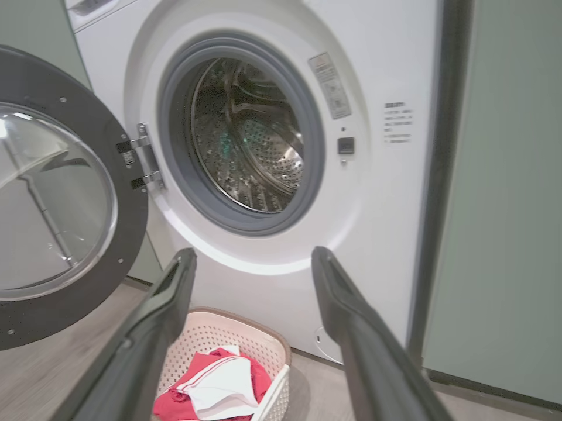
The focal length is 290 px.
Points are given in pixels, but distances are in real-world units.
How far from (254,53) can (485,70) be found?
27.9cm

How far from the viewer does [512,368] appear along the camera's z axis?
454 millimetres

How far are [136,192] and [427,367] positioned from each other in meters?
0.669

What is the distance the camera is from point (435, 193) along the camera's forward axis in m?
0.404

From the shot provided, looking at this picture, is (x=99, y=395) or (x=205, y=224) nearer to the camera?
(x=99, y=395)

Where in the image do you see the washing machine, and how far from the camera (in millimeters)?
[375, 222], 433 millimeters

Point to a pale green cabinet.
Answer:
(539,204)

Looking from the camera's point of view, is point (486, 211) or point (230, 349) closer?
point (486, 211)

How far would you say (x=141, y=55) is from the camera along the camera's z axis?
0.496 meters

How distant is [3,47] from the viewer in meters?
0.377

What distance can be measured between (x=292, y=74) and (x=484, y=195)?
29.2 cm

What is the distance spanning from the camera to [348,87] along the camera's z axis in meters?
0.390

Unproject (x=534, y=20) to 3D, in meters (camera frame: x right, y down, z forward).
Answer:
(0.241, -0.181, 0.293)

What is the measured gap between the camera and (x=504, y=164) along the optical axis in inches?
13.87

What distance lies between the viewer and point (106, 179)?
1.718 ft

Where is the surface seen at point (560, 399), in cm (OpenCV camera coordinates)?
(44.4, 29.7, 44.1)

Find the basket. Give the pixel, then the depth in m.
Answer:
[252, 338], 0.595 m

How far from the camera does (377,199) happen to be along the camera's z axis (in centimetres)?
41.7

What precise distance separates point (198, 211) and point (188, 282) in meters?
0.553

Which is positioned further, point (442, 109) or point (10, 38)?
point (10, 38)
